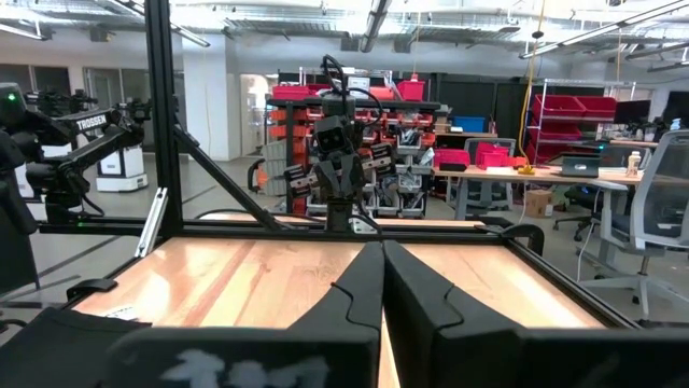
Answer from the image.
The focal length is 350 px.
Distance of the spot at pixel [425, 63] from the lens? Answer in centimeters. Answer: Approx. 485.1 centimeters
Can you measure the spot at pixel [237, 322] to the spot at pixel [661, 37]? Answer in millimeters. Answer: Approx. 6160 millimeters
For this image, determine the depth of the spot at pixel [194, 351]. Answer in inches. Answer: Approx. 1.4 inches
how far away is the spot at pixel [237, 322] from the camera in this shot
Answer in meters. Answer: Approx. 0.448 meters
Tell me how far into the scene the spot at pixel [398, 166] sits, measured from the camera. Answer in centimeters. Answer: Approx. 229.7 centimeters
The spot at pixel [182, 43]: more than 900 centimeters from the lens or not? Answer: No
